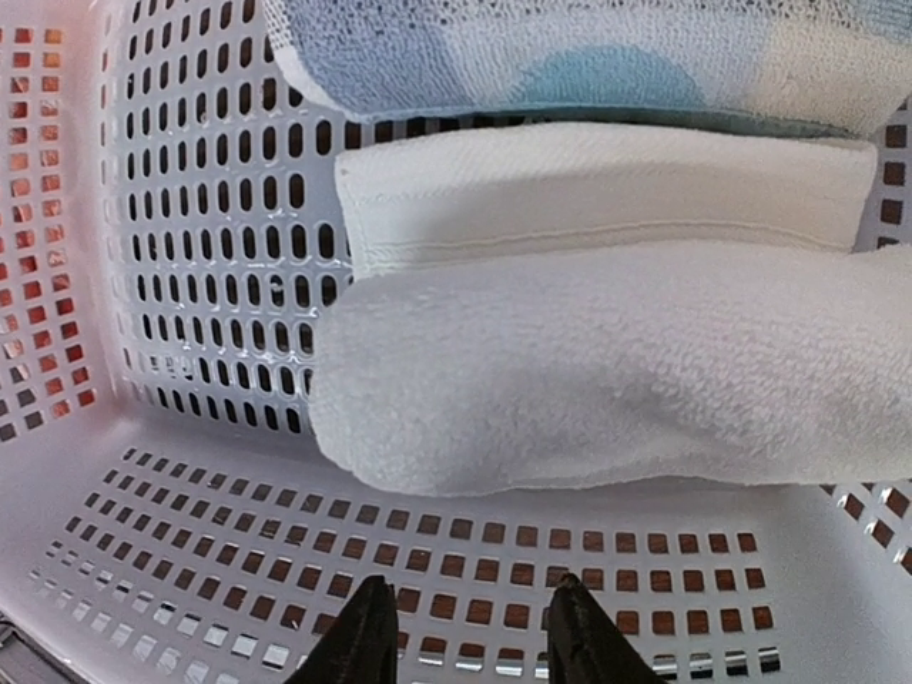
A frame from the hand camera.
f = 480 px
The way the pale blue-white cloth located at (780, 67) must go, vertically in the frame, to land at the cream-white towel located at (466, 195) is down.
The cream-white towel located at (466, 195), compared to the pale blue-white cloth located at (780, 67), appears on the left side in the image.
If the white perforated basket located at (185, 542) were picked up and set down at the cream-white towel located at (466, 195), it would have traveled across the image to the right.
the depth move for the white perforated basket located at (185, 542) to reach the pale blue-white cloth located at (780, 67), relative to the camera, is closer
